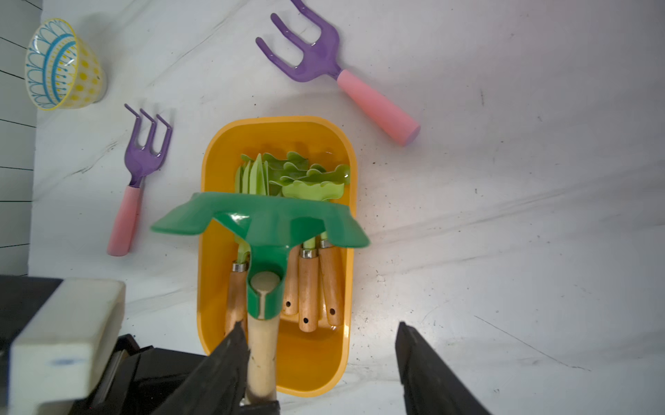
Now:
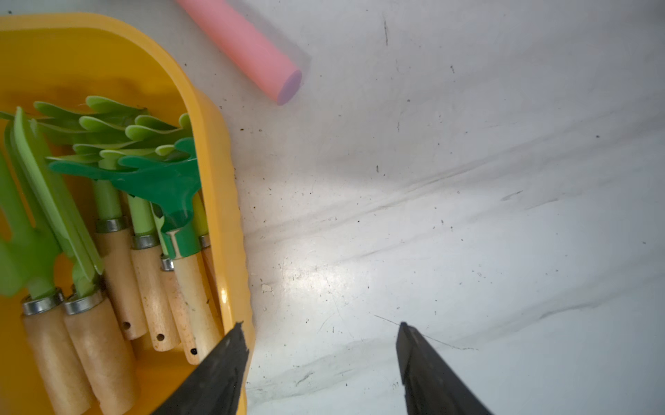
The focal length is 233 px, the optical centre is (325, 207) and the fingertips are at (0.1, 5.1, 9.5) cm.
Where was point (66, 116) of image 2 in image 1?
[274, 161]
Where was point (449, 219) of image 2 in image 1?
[545, 234]
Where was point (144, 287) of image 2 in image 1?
[291, 266]
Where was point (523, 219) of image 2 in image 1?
[625, 240]
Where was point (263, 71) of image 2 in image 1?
[396, 128]
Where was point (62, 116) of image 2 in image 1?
[273, 161]
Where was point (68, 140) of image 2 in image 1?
[274, 173]
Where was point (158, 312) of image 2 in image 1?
[291, 285]
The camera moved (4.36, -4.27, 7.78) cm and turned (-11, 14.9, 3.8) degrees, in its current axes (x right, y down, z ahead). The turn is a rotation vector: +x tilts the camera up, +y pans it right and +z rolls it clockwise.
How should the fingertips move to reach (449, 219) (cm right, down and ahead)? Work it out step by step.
In image 1: (545, 234)
Lens distortion: small
Without the rotation = (545, 234) rotated by (11, -14.9, -3.8) degrees = (451, 178)
Parallax in y = 178 − 219 = -41 px
Pixels from centre = 178 − 207 = -29 px
Depth = (focal length × move down − pixels from centre × move ahead) / parallax = (233 × (-4.27) − (-29) × 7.78) / (-41) = (-994.91 − (-225.62)) / (-41) = -769.29 / (-41) = 18.8 cm
Right of the camera = (x − centre x) × depth / focal length = (449 − 325) × 18.8 / 233 = 10.0 cm
Down from the camera = (y − centre y) × depth / focal length = (219 − 207) × 18.8 / 233 = 1.0 cm
From the fingertips = (right, down, depth) − fingertips = (10.0, 1.0, 18.8) − (0.1, 5.1, 9.5) = (9.9, -4.1, 9.3) cm
Between the fingers? no
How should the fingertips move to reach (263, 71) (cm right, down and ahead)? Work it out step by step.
In image 1: (396, 128)
Lens distortion: small
Without the rotation = (396, 128) rotated by (11, -14.9, -3.8) degrees = (329, 76)
Parallax in x = 329 − 263 = 66 px
Pixels from centre = 329 − 325 = 4 px
Depth = (focal length × move right − pixels from centre × move ahead) / parallax = (233 × 4.36 − 4 × 7.78) / 66 = (1015.88 − 31.12) / 66 = 984.76 / 66 = 14.9 cm
Right of the camera ≈ -3.9 cm
Down from the camera ≈ -8.1 cm
From the fingertips = (right, down, depth) − fingertips = (-3.9, -8.1, 14.9) − (0.1, 5.1, 9.5) = (-4.0, -13.2, 5.4) cm
Between the fingers? no
